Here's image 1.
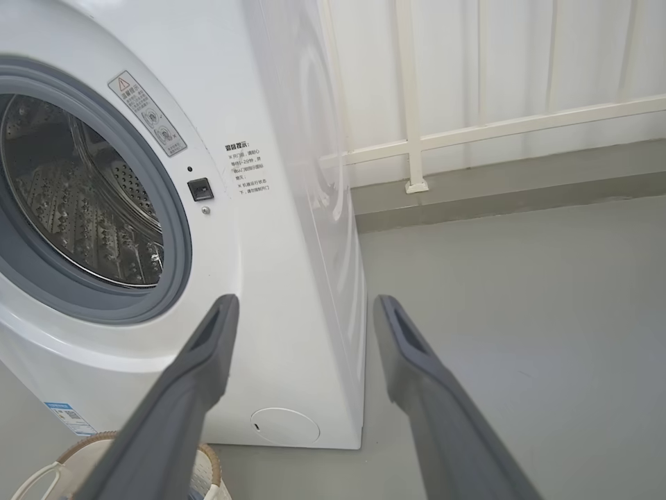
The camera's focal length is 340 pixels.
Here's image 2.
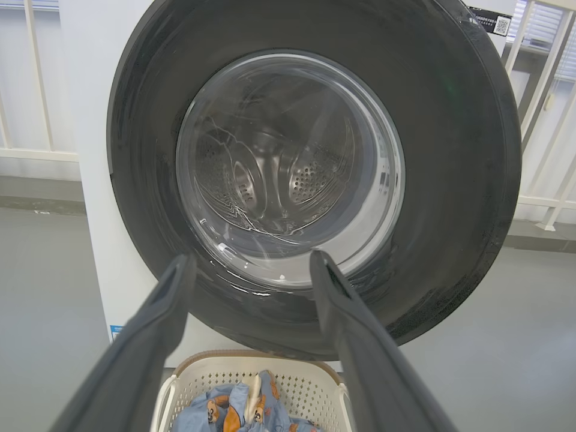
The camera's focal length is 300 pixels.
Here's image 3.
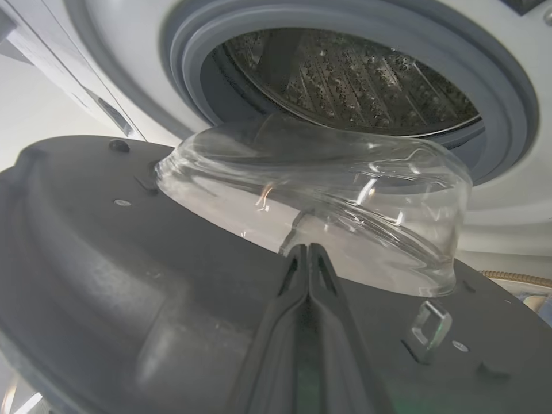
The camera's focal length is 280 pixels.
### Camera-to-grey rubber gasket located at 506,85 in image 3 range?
13.6 cm.

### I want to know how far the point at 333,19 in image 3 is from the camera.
13.0 cm.

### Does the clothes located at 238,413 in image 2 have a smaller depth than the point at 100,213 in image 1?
Yep.

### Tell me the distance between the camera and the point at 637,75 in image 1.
94.4 cm.

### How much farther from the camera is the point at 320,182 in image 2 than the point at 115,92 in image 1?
21.0 cm.

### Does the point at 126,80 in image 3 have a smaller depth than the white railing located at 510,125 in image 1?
Yep.

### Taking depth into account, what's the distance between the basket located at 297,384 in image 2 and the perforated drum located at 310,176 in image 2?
36.5 cm.

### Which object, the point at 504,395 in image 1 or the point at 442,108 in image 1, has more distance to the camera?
The point at 442,108 in image 1.

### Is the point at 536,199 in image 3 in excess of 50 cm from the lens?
Nope.

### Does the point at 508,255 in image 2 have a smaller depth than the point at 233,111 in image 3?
Nope.

